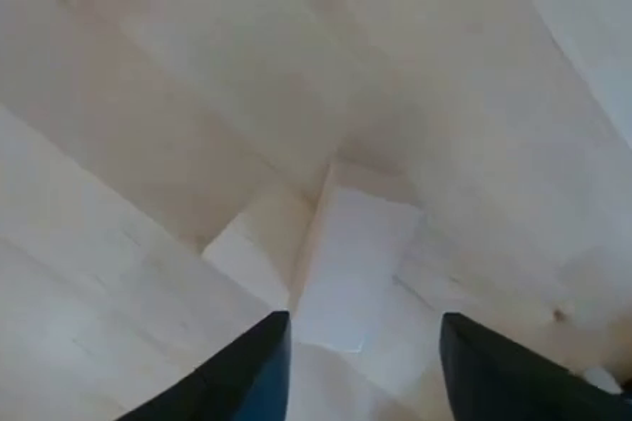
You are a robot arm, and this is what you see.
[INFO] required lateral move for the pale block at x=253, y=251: left
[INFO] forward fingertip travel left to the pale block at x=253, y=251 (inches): 3.2
